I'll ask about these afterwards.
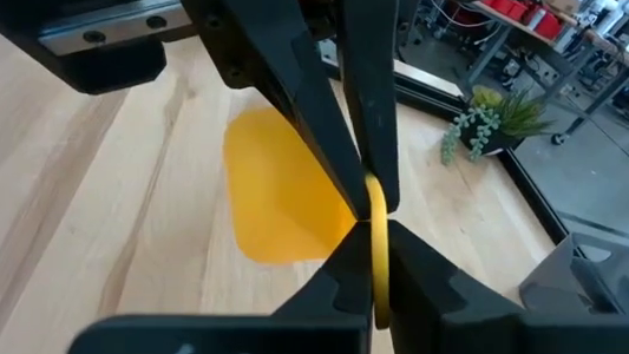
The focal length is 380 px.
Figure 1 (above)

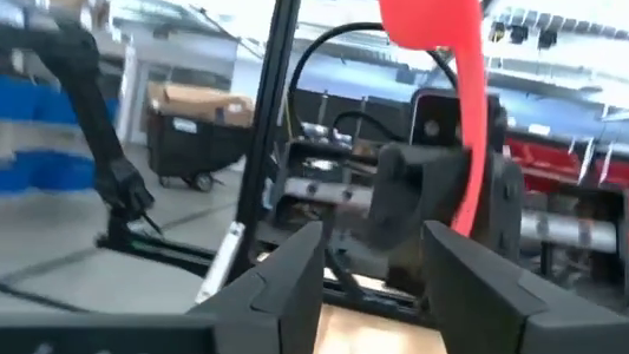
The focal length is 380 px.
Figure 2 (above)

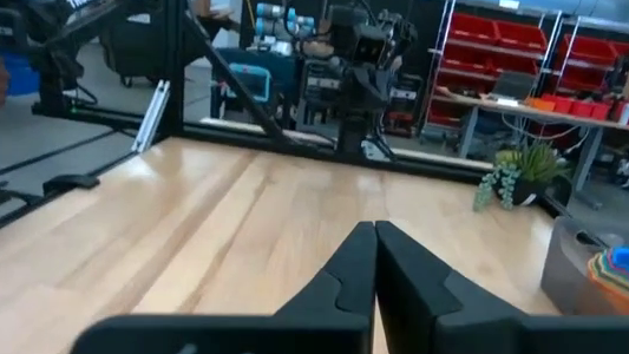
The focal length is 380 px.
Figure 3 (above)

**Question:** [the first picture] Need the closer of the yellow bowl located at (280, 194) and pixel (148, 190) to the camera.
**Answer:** yellow bowl located at (280, 194)

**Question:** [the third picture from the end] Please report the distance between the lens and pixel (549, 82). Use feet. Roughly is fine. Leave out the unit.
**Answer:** 11

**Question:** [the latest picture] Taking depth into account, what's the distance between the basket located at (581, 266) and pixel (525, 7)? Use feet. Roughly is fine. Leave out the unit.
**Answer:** 15

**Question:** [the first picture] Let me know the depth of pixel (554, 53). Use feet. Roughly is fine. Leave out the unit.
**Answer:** 10

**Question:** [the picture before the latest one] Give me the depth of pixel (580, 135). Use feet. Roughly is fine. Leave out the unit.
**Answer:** 14

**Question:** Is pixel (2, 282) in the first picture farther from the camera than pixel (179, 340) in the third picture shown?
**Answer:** yes

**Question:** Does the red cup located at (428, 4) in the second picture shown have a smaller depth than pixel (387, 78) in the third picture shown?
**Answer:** yes

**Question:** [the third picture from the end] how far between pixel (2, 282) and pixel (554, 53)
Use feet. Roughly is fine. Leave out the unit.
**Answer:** 13

